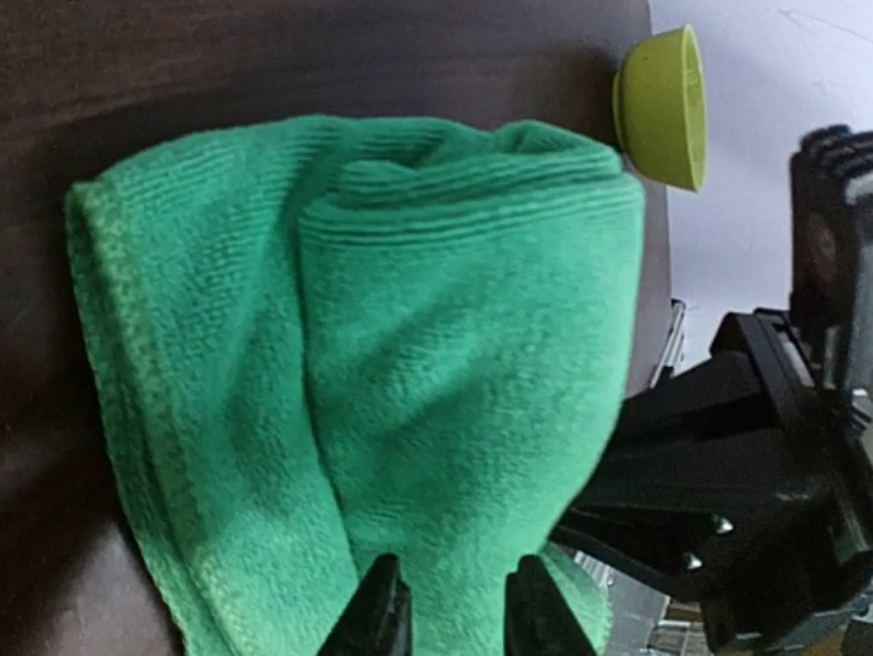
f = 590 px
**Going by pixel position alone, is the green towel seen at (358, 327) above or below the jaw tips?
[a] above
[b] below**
a

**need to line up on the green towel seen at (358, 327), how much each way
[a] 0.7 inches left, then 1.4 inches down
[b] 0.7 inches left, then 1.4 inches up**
b

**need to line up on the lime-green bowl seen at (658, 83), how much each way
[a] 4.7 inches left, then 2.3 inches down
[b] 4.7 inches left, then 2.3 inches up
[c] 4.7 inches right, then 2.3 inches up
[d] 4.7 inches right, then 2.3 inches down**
c

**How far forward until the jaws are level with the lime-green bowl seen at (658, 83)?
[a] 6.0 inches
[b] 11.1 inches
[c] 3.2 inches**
b

